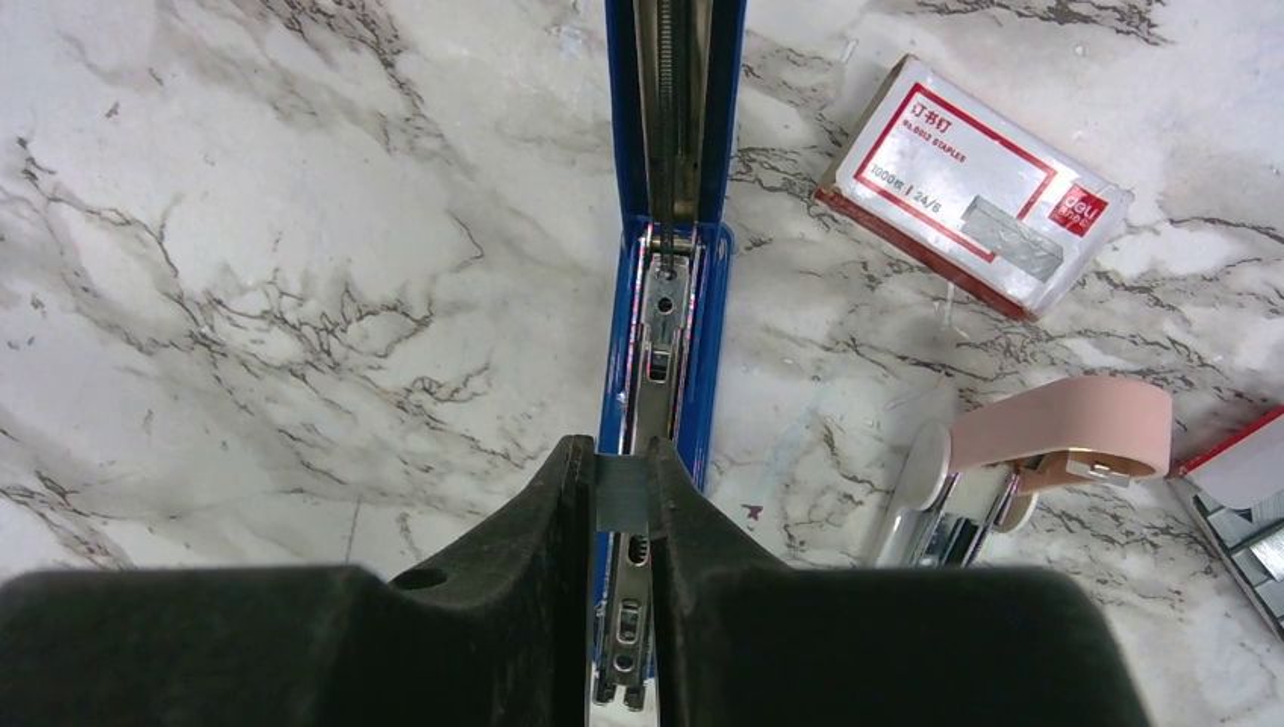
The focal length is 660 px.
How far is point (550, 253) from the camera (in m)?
0.200
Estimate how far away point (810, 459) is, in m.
0.205
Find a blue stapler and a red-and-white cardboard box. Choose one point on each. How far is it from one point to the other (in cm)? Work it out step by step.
Blue stapler: pixel (671, 37), depth: about 10.1 cm
Red-and-white cardboard box: pixel (997, 211), depth: about 16.7 cm
Gap in the image plane: about 8.7 cm
Depth gap = 16.7 - 10.1 = 6.6 cm
Distance = sqrt(gap in the image plane^2 + depth gap^2) = sqrt(8.7^2 + 6.6^2) = 10.9 cm
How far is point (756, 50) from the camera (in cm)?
18.0
